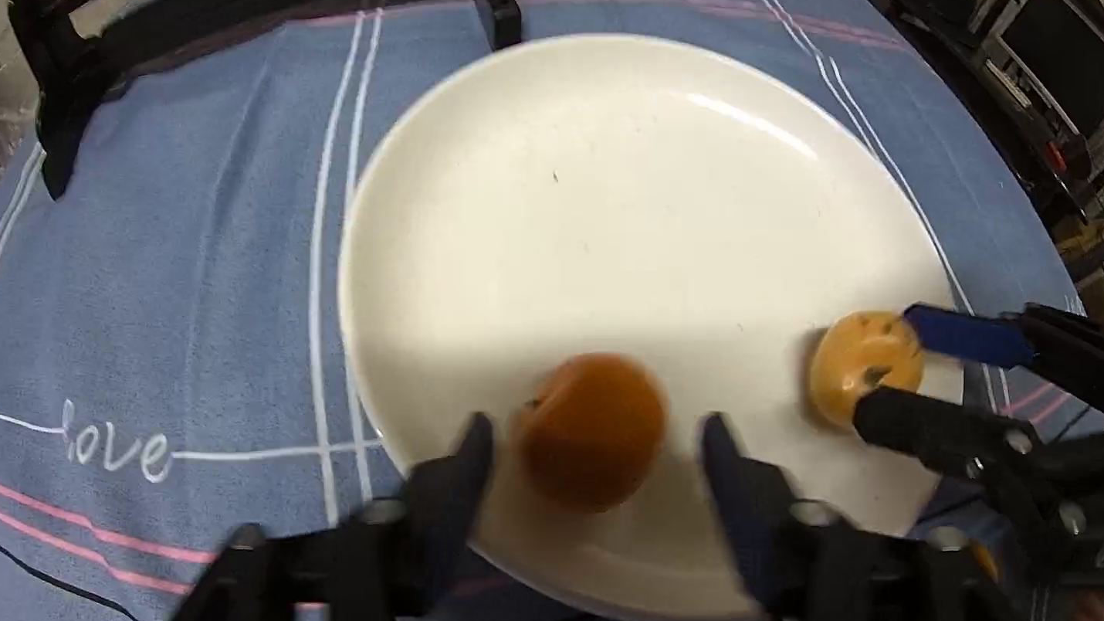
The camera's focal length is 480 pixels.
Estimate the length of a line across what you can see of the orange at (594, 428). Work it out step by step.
True size ≈ 4.3 cm
Edge pixels: (544, 494), (642, 367)
Size in pixels = sqrt((642 - 544)^2 + (494 - 367)^2) = 160 px
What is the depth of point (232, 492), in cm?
12.1
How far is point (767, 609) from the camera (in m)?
0.065
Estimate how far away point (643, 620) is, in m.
0.103
